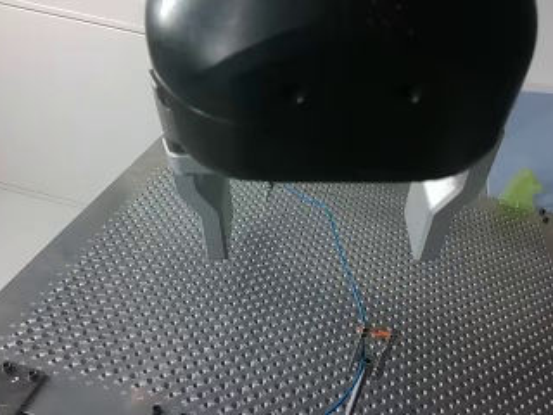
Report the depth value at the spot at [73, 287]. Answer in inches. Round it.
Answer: 27 in, roughly.
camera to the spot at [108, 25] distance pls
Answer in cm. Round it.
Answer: Around 155 cm.
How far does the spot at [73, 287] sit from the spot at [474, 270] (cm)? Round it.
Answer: I'd say 61 cm.
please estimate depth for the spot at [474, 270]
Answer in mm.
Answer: 846 mm.
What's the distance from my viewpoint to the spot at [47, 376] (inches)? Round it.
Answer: 23 in from the camera.
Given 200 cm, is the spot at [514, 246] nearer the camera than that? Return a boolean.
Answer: True
